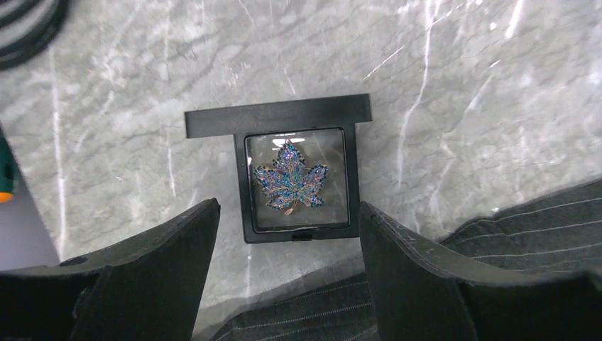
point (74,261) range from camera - 3 inches
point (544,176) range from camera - 7 inches
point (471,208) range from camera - 7 inches
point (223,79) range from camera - 7 inches
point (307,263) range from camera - 8 inches
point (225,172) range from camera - 7 inches
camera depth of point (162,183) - 8 inches
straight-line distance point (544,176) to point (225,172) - 7 inches
